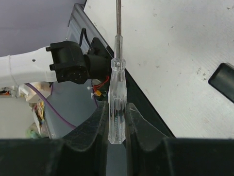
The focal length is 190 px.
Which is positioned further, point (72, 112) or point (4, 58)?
point (72, 112)

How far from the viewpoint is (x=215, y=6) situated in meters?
0.283

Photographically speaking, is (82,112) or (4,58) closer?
(4,58)

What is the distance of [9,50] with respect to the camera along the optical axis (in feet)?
2.202

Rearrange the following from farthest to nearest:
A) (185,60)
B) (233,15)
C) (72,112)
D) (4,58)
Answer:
(72,112) → (4,58) → (185,60) → (233,15)

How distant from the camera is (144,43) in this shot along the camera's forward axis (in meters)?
0.403

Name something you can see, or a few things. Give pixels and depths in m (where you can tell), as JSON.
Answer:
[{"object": "short black battery cover", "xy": [232, 85], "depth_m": 0.263}, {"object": "screwdriver", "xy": [116, 107]}]

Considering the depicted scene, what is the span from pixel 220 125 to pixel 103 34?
0.372 metres

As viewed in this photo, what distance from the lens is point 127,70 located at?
45.2cm

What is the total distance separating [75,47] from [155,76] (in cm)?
18.8

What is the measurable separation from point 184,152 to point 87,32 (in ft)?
1.951

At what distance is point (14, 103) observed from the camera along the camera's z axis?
8.860 feet

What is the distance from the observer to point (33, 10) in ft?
2.000

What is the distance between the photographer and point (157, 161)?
0.044m

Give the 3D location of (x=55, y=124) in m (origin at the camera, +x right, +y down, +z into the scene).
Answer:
(-0.264, 0.156, 0.832)

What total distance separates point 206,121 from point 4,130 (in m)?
2.695

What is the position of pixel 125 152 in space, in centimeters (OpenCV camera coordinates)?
(1.9, 15.4, 46.3)

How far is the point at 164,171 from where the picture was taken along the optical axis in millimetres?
39
